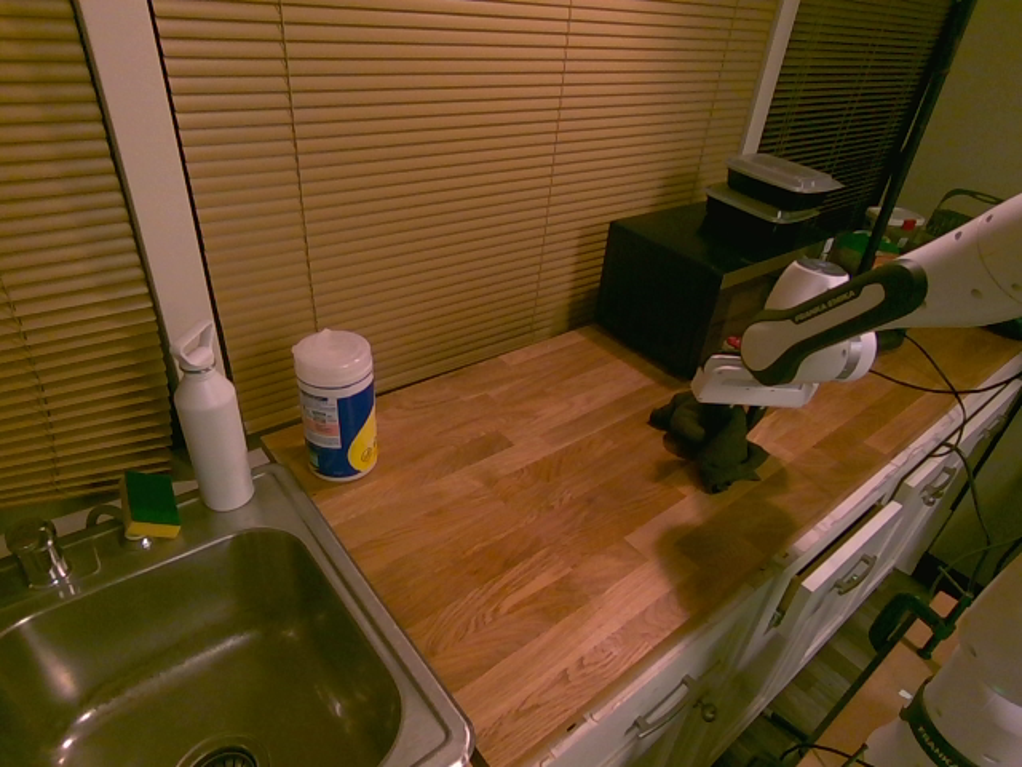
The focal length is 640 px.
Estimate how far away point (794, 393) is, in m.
1.01
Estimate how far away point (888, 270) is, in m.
0.67
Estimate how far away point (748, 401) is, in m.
1.01
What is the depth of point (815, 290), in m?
0.85
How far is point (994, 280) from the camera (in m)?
0.60
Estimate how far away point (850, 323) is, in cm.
70.1
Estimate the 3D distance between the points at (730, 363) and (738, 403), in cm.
8.1
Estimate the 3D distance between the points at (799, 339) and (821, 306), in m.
0.05
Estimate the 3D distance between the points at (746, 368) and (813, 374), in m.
0.08
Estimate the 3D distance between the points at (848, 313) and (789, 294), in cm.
18.1
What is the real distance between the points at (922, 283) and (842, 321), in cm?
8.8
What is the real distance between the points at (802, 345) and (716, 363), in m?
0.21
